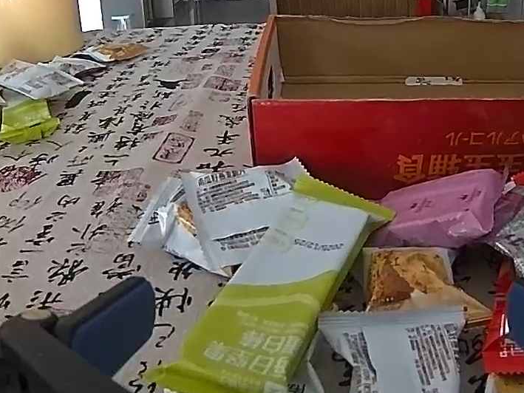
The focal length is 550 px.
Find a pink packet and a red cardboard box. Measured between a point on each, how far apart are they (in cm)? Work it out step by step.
Pink packet: at (445, 213), depth ≈ 26.7 cm
Red cardboard box: at (383, 106), depth ≈ 31.6 cm
Gap across the image ≈ 6.2 cm
Depth gap = 31.6 - 26.7 = 4.9 cm
Straight-line distance = √(gap across the image² + depth gap²) = √(6.2² + 4.9²) = 7.9 cm
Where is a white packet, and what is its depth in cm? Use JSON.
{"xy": [403, 356], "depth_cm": 20.1}
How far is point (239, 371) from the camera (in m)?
0.18
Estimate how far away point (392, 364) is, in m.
0.20
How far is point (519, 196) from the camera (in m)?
0.28
